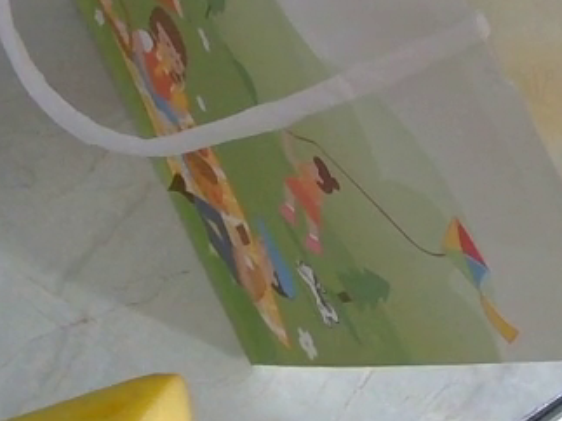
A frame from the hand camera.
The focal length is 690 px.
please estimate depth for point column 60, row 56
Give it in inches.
Along the camera's viewing axis, point column 60, row 56 is 13.8 inches out.

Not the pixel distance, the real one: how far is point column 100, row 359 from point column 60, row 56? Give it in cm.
The estimated distance from point column 60, row 56 to point column 100, row 359 is 14.7 centimeters.

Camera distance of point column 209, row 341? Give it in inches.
The camera sees point column 209, row 341 at a depth of 13.7 inches.

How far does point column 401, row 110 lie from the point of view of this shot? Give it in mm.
Point column 401, row 110 appears at a camera distance of 133 millimeters.

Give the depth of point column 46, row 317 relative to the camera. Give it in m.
The distance between the lens and point column 46, row 317 is 0.328 meters.

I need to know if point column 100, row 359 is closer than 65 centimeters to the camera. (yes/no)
Yes

